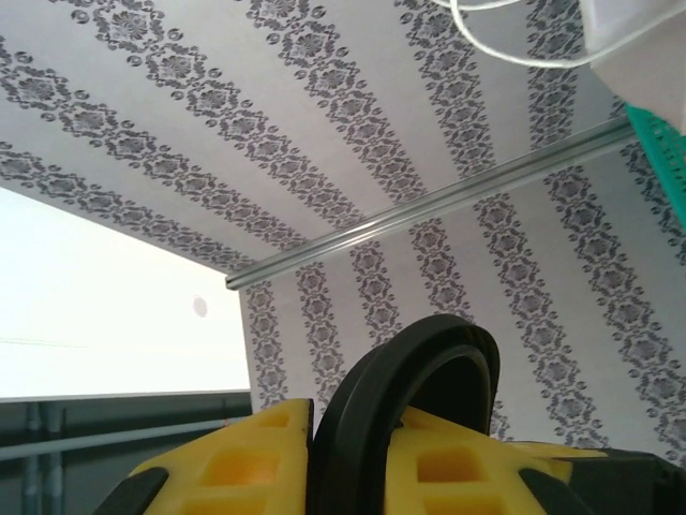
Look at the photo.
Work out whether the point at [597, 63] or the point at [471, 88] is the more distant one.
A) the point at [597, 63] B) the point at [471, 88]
B)
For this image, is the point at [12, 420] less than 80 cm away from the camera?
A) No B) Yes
A)
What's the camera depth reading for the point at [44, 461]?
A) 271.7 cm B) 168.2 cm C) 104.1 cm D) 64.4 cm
B)
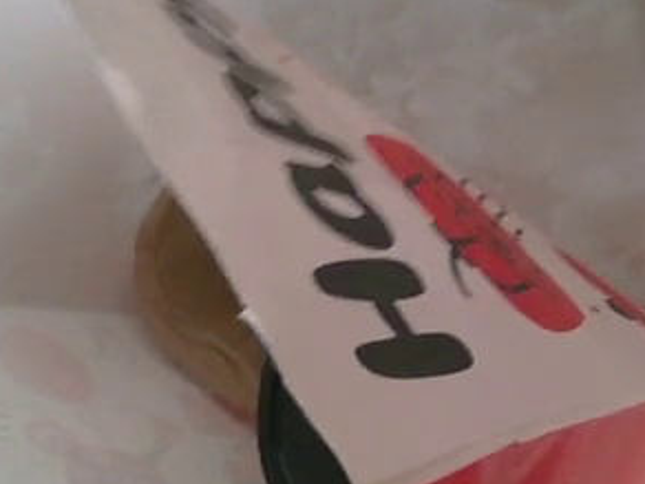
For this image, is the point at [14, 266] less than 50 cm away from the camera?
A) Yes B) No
A)
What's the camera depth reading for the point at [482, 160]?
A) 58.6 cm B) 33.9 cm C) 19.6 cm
B)
